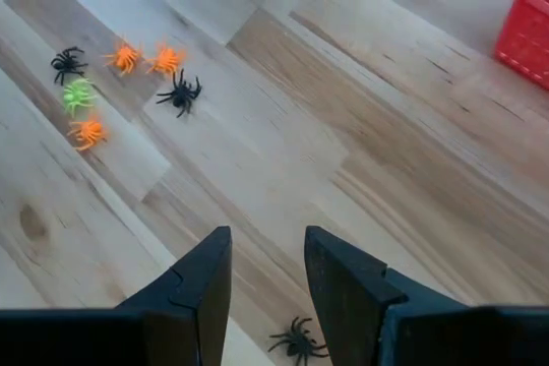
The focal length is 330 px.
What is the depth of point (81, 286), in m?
0.236
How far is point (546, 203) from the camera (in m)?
0.179
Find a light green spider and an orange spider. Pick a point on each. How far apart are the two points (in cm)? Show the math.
Light green spider: pixel (77, 96), depth: about 26.2 cm
Orange spider: pixel (88, 131), depth: about 25.4 cm
Offset across the image: about 3.2 cm
Depth offset = 26.2 - 25.4 = 0.8 cm
Distance = sqrt(offset across the image^2 + depth offset^2) = sqrt(3.2^2 + 0.8^2) = 3.3 cm
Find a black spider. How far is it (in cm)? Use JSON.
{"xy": [301, 347], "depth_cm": 19.6}
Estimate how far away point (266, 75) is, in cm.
22.8
